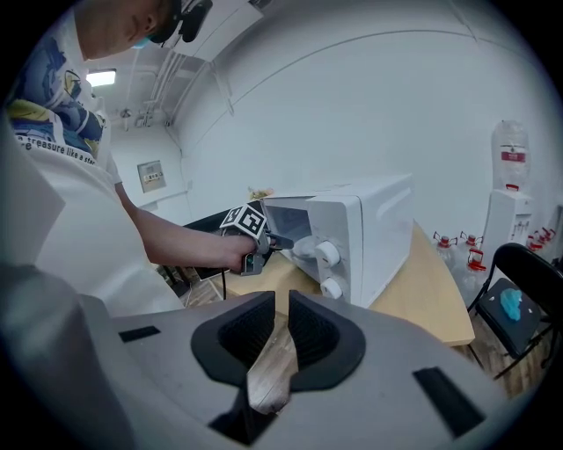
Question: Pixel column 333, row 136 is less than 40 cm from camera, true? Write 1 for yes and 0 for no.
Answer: 0

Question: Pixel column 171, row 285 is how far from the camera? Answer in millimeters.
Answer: 1735

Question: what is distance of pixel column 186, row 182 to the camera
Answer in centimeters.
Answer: 231.2

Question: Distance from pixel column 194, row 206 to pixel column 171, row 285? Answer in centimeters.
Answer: 153.6

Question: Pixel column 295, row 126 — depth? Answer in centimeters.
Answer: 97.3

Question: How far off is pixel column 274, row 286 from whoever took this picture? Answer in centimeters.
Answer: 38.4

